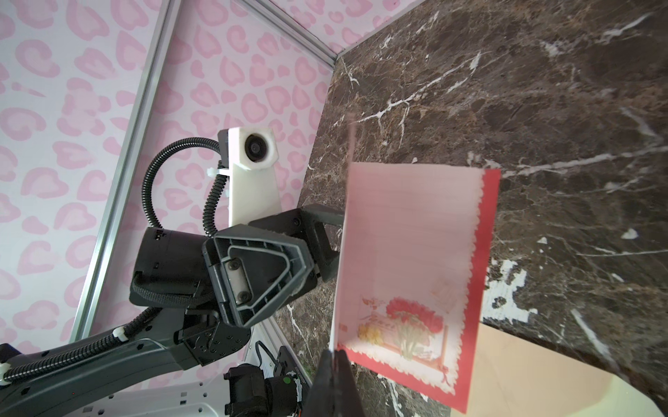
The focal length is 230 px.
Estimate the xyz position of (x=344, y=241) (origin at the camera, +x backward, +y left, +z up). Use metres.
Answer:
(-0.124, -0.007, -0.016)

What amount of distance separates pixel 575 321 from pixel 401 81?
1.301 ft

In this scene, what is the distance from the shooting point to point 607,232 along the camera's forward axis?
191 millimetres

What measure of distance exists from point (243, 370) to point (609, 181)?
21.19 inches

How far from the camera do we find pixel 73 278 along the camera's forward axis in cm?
51.1

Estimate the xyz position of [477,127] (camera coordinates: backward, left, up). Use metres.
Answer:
(-0.299, -0.185, 0.098)

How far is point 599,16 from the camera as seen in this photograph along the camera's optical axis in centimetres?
22.6

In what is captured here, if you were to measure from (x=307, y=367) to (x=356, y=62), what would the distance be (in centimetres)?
65.4

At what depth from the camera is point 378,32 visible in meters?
0.529

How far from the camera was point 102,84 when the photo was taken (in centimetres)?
49.1

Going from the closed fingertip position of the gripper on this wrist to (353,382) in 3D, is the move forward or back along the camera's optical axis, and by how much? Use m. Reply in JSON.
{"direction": "back", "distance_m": 0.023}

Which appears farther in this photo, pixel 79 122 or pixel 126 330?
pixel 79 122

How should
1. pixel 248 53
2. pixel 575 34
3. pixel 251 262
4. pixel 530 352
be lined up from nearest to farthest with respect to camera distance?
pixel 251 262 → pixel 530 352 → pixel 575 34 → pixel 248 53

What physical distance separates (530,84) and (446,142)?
0.332 feet

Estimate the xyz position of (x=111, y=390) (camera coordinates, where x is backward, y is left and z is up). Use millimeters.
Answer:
(-245, 232, -178)

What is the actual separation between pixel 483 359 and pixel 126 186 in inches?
27.12

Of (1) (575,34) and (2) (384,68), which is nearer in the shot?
(1) (575,34)

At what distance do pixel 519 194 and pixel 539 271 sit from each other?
75 mm

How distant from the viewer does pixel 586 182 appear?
0.208 m

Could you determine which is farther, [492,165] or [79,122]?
[79,122]

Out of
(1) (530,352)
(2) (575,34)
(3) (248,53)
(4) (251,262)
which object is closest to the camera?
(4) (251,262)

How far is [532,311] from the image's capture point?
218 mm

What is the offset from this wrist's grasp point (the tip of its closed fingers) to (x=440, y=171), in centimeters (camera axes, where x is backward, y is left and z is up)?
(-1.4, -5.1, 6.7)

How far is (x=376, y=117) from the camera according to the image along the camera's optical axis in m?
0.467

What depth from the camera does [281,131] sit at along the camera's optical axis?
0.701m

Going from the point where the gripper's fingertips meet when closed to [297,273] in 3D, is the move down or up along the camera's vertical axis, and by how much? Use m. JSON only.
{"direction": "up", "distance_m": 0.018}

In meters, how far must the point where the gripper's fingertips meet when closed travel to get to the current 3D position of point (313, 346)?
0.428
